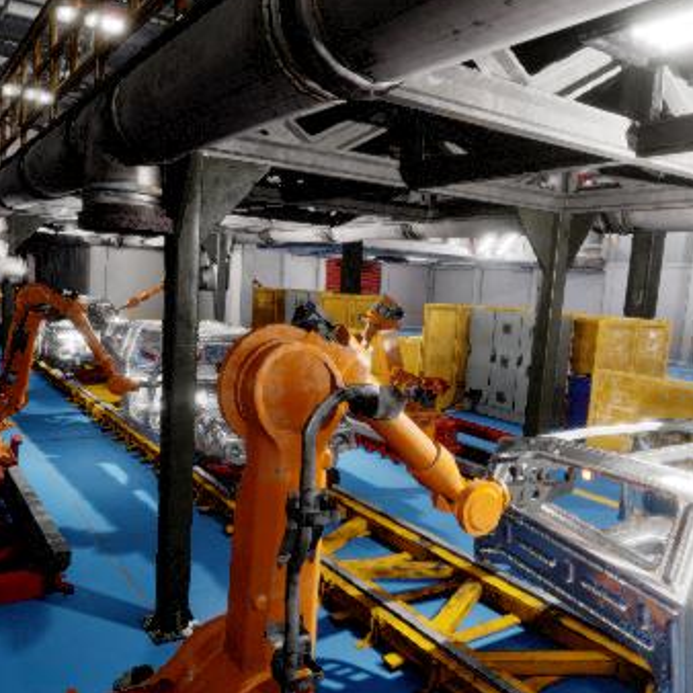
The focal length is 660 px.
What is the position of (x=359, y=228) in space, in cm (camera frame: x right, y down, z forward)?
(18, -170, 963)

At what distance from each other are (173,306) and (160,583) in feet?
6.54

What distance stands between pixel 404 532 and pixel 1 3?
17.8 metres

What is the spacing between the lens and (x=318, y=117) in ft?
21.5

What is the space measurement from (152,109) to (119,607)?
12.3 ft

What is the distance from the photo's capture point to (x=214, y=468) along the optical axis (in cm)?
767

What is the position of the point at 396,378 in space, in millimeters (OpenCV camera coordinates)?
(710, 476, 9505)

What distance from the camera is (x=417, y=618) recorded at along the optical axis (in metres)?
4.71

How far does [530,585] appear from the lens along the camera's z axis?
212 inches

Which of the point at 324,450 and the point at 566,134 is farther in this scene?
the point at 566,134

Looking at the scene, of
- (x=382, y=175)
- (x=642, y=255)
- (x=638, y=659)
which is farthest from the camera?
(x=642, y=255)

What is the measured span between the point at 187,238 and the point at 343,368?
2439mm

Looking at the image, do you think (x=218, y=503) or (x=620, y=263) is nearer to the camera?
(x=218, y=503)

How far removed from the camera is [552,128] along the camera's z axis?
11.3 feet

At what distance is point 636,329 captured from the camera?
1082cm

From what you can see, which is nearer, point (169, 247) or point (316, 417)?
point (316, 417)

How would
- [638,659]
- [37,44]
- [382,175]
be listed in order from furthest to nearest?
1. [37,44]
2. [382,175]
3. [638,659]

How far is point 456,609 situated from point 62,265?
2273cm

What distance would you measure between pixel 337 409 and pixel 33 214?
422 inches

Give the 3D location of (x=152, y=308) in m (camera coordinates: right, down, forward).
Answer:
(-6.64, -1.26, 22.21)

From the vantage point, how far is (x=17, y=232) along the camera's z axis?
1098 cm

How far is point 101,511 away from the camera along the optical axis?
6.91 meters

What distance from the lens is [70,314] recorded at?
7161 millimetres
